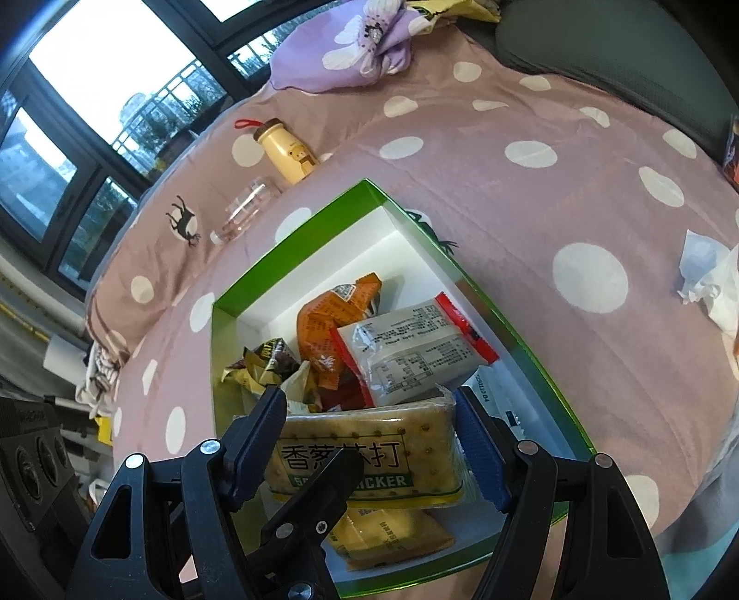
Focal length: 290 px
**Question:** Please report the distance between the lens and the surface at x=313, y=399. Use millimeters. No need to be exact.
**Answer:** Estimated at 197 millimetres.

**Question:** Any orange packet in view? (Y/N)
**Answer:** Y.

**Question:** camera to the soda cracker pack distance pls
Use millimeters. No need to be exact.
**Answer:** Estimated at 109 millimetres.

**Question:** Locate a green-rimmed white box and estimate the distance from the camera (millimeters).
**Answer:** x=296, y=240, 254 millimetres

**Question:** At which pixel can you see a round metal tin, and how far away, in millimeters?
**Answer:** The camera can't see the round metal tin from here.

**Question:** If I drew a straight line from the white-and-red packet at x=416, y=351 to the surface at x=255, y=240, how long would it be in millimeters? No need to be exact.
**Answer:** 365 millimetres or so.

